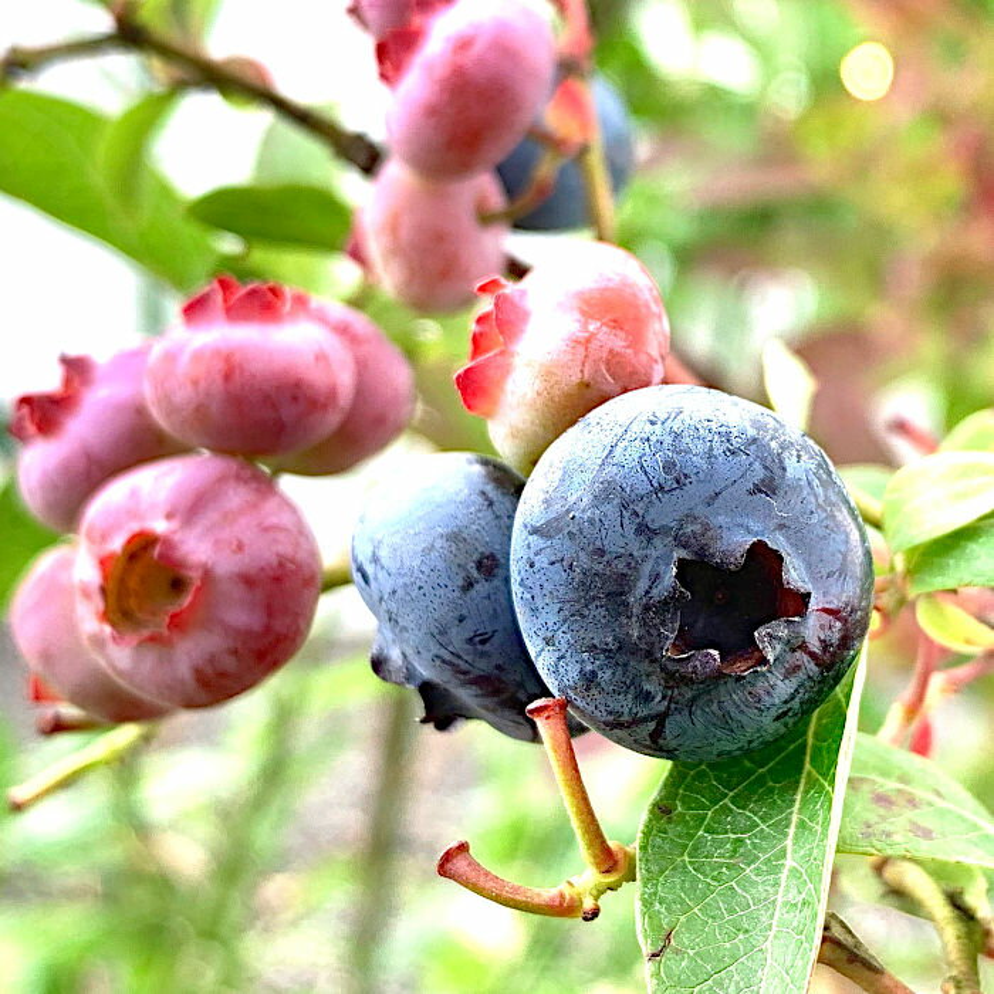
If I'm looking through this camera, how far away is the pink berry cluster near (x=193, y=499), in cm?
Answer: 9.2 cm
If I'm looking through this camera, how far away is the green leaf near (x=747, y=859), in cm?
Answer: 7.9 cm
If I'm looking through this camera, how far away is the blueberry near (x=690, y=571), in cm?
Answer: 7.8 cm
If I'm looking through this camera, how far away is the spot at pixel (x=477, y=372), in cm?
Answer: 8.6 cm
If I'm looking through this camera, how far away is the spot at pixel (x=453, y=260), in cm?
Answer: 11.0 cm
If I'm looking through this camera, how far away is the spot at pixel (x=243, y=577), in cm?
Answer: 9.1 cm
